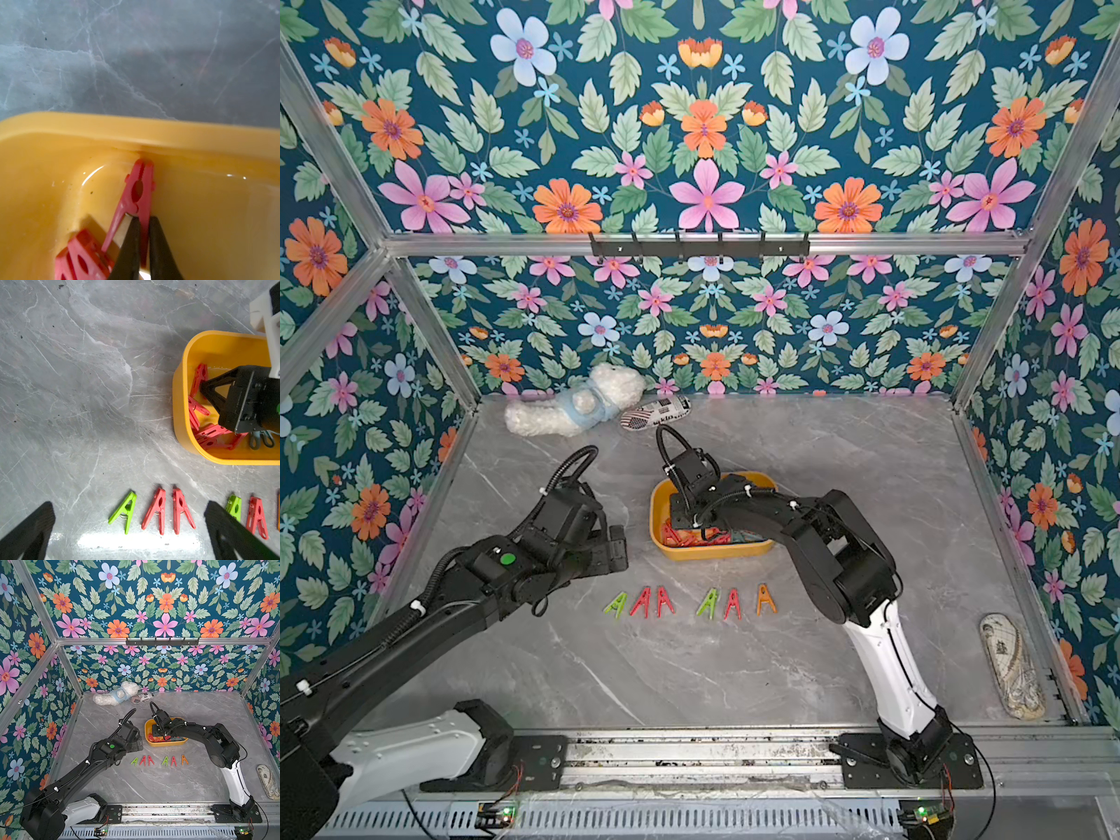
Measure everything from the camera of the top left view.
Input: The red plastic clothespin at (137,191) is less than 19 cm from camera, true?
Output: yes
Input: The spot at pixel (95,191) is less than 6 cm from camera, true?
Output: no
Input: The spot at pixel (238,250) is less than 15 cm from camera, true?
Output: yes
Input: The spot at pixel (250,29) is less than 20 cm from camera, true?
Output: yes
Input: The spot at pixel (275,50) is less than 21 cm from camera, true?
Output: yes
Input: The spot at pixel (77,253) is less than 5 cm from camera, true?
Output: no
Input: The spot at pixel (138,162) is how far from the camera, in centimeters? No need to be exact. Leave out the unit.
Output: 10
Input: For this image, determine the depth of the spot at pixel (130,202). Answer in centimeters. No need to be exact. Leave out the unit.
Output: 9
